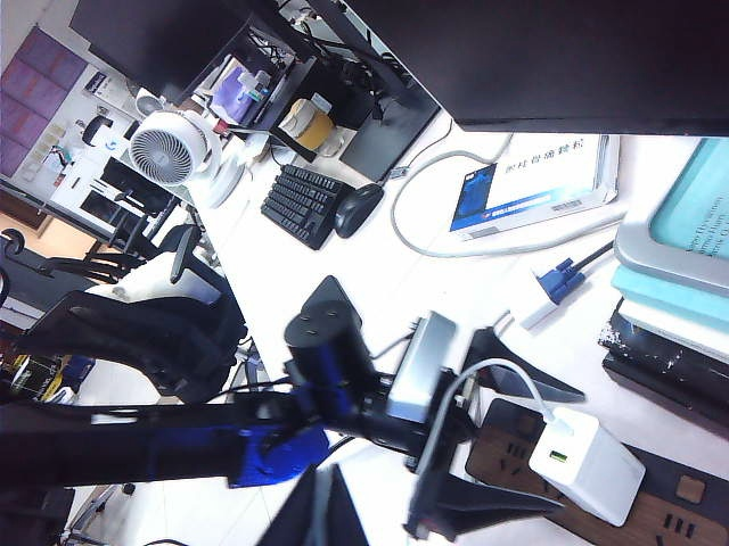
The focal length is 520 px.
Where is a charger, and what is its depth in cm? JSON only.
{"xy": [586, 463], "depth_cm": 30.6}
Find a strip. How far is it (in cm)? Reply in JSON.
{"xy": [661, 507], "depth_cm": 32.5}
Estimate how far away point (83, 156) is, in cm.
555.0
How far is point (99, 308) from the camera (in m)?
1.702
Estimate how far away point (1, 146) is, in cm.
538.5
